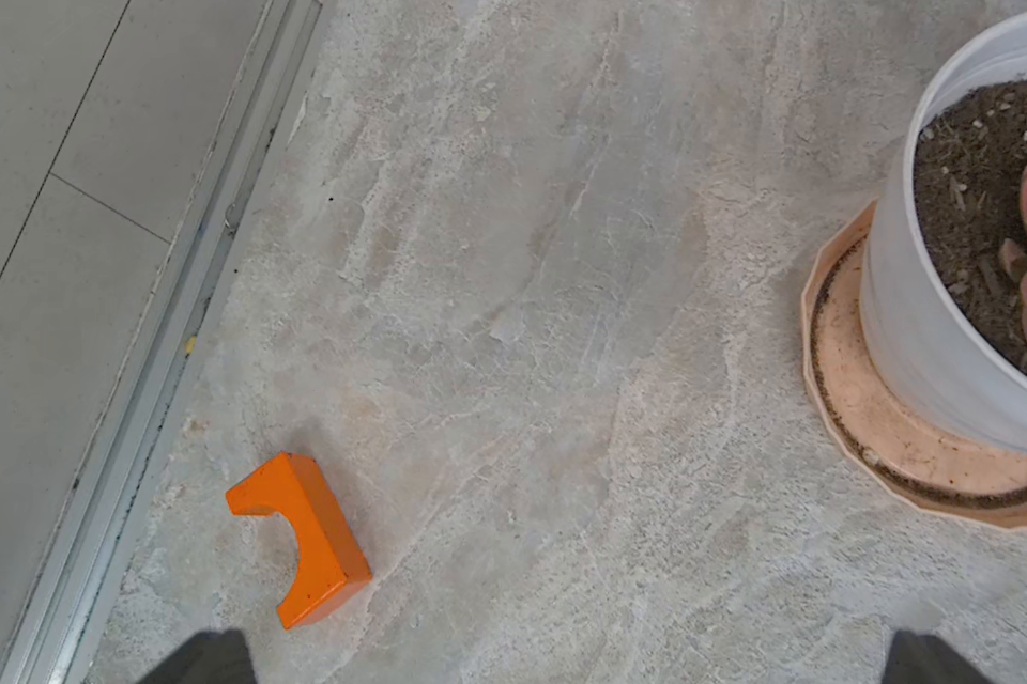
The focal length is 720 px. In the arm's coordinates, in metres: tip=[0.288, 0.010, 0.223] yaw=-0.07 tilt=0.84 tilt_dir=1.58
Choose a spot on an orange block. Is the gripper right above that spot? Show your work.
Orange block: pixel (286, 490)
Where the gripper would land: (621, 582)
Gap right in the image ≈ -0.135 m
Gap up in the image ≈ 0.034 m
Image right, in the arm's axes = (cos(yaw), sin(yaw)) = (cos(-0.07), sin(-0.07)) = (0.998, -0.070)
Image up, in the arm's axes = (-sin(yaw), cos(yaw)) = (0.070, 0.998)
Move = gap right * image right + gap up * image up = -0.135 * (0.998, -0.070) + 0.034 * (0.070, 0.998) = (-0.132, 0.043) m
Target = tip + move = (0.288, 0.010) + (-0.132, 0.043) = (0.156, 0.053) m
Length of the move = sqrt((-0.132)^2 + 0.043^2) = 0.139 m
Lined up (within 0.02 m)? 0.139 >= 0.02, so no
